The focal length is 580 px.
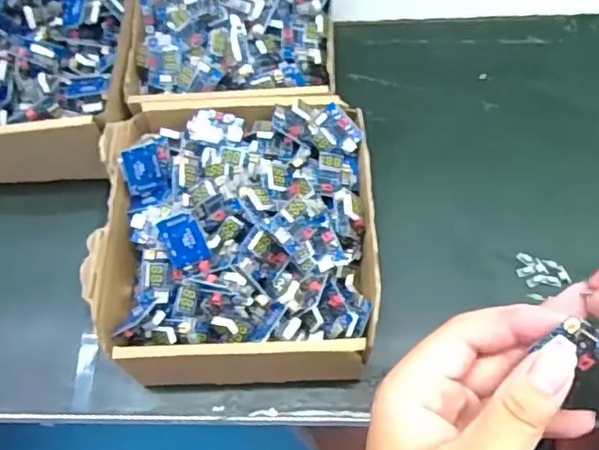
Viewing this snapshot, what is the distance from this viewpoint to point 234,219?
32.4 centimetres

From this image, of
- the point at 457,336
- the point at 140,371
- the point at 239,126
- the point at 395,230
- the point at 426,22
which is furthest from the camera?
the point at 426,22

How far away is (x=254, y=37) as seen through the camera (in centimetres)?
38.4

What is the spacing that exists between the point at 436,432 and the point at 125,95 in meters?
0.274

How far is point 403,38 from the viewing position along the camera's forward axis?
0.461 meters

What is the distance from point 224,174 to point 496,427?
192 mm

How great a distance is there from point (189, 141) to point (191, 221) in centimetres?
6.7

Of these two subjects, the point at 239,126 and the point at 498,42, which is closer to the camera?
the point at 239,126

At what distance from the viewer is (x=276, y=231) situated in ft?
1.012

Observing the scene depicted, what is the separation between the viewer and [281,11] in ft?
1.318

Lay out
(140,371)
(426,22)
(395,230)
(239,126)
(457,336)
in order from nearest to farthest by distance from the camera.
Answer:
1. (457,336)
2. (140,371)
3. (239,126)
4. (395,230)
5. (426,22)

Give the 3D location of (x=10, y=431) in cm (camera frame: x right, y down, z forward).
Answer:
(-68.3, 48.7, 133.9)

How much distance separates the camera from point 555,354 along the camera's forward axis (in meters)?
0.237

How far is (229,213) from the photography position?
0.323 meters

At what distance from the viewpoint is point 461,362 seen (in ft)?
0.834

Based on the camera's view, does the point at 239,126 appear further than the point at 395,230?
No

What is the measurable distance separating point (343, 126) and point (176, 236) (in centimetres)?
12.0

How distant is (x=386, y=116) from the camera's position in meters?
0.436

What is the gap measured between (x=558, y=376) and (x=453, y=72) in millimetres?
275

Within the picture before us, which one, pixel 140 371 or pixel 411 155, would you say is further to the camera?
pixel 411 155

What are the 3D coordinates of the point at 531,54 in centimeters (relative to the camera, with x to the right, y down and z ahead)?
(17.3, -12.6, 44.5)

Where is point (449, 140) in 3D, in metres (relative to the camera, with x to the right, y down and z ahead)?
(0.110, -0.061, 0.433)

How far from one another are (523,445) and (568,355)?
0.134ft
